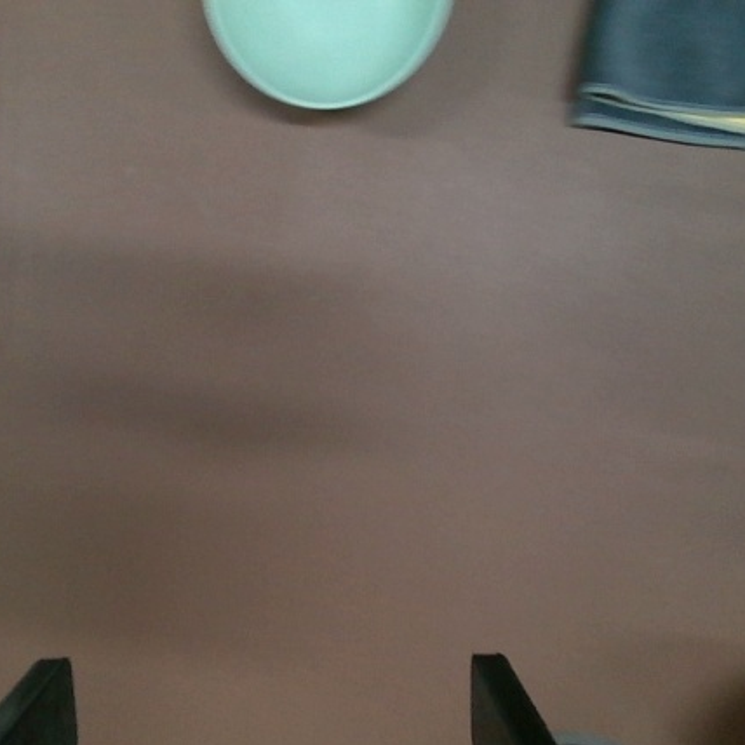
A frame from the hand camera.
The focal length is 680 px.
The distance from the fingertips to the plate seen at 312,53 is 37 centimeters.
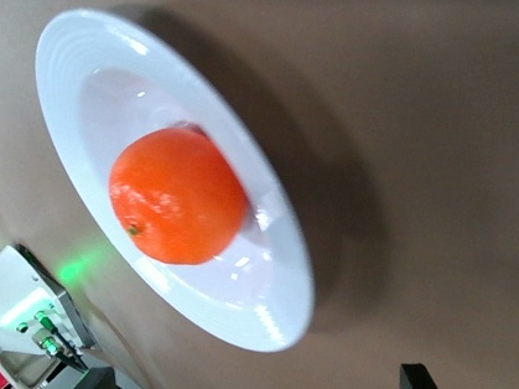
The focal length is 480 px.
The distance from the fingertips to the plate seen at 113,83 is 18 centimeters.
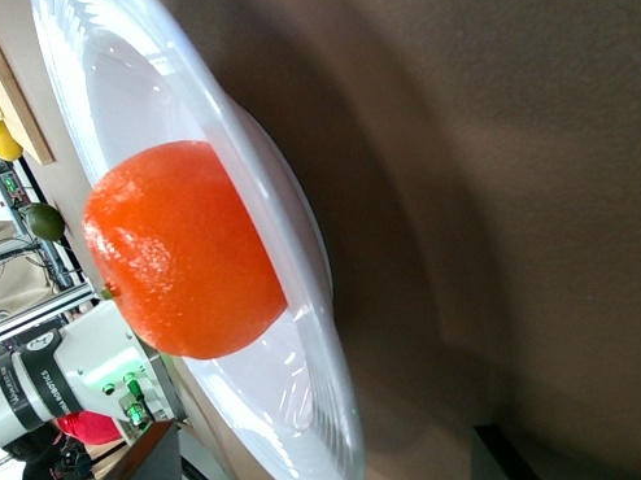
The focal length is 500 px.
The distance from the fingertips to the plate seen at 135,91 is 15 centimeters.
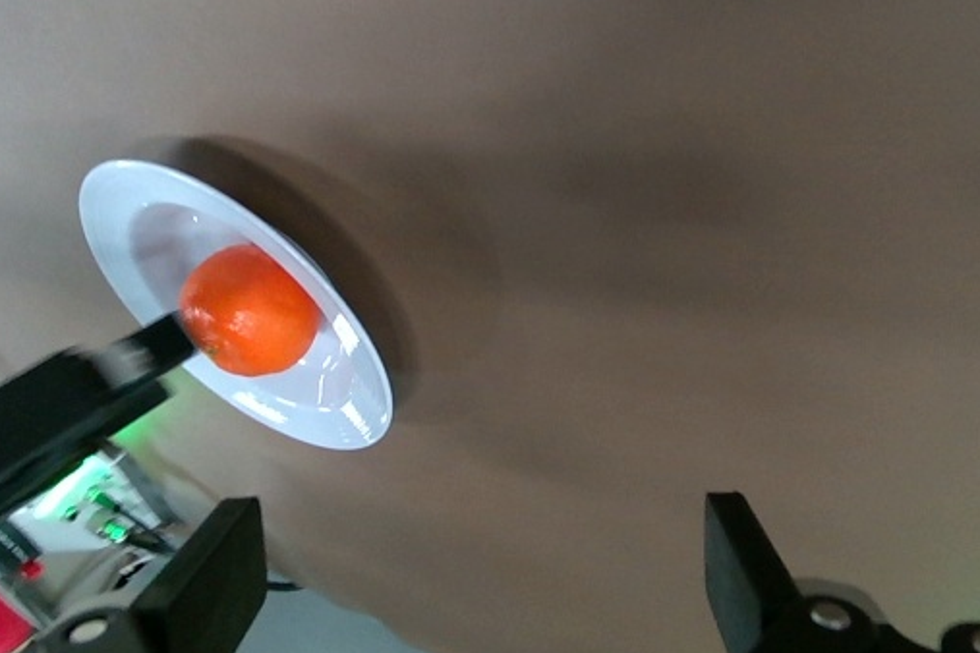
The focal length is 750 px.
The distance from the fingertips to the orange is 26 centimeters.
